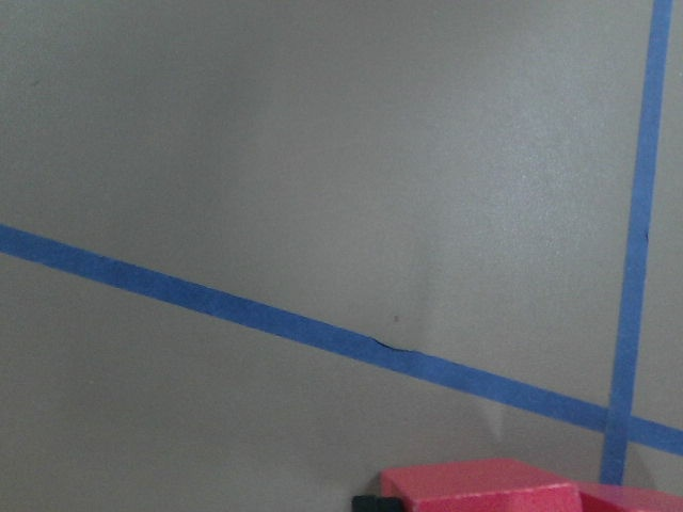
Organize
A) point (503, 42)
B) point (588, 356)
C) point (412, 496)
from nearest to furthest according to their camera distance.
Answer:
point (412, 496)
point (588, 356)
point (503, 42)

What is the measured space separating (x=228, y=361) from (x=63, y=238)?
0.264ft

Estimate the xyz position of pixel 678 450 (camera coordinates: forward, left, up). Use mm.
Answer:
(197, -135, -77)

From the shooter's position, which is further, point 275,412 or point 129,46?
point 129,46

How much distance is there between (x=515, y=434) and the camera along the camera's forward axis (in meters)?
0.19

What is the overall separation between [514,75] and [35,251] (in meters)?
0.22

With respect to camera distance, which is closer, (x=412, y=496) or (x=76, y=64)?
(x=412, y=496)

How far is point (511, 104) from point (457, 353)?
11.7 centimetres

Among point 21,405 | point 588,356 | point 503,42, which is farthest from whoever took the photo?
point 503,42

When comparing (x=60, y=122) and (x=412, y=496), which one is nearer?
(x=412, y=496)

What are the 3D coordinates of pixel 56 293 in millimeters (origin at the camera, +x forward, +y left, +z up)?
(187, 108, -14)

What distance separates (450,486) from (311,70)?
175mm

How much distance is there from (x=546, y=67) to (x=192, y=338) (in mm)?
200

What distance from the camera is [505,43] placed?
23.4cm

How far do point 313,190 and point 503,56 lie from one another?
0.11 m

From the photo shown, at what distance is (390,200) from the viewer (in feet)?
0.69

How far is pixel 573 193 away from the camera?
21.9cm

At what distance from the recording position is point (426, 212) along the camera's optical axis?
21.0 centimetres

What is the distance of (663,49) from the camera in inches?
9.55

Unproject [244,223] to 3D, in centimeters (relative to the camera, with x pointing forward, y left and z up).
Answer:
(20.1, 3.9, 1.4)

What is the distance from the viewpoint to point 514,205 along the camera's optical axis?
215 mm

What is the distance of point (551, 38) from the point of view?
23.7 centimetres

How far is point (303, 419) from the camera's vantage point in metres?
0.19
